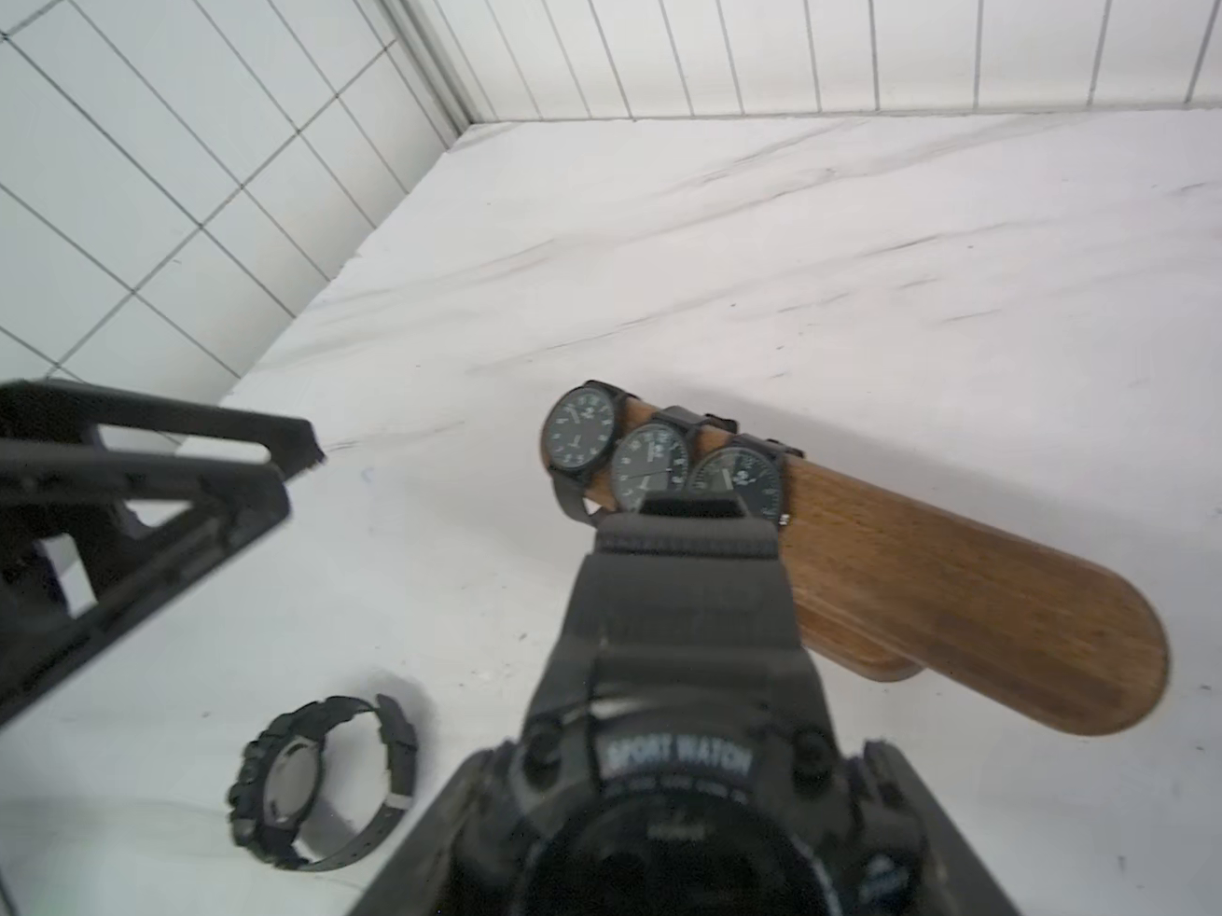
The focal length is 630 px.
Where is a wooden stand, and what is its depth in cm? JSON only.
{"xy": [918, 589], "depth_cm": 21.5}
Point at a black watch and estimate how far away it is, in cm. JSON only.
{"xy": [650, 465], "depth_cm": 26.9}
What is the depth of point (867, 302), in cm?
40.0
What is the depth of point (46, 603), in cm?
14.6
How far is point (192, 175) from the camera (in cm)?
57.9
